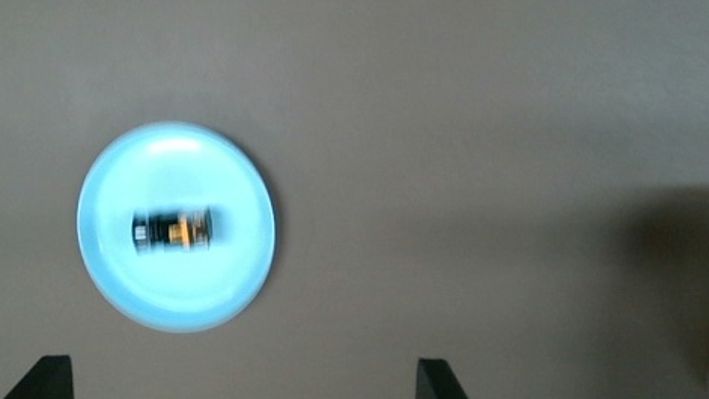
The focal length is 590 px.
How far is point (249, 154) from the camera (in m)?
0.522
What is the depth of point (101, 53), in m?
0.533
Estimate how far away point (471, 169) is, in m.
0.495
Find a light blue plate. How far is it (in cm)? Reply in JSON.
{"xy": [172, 164], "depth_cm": 52.5}
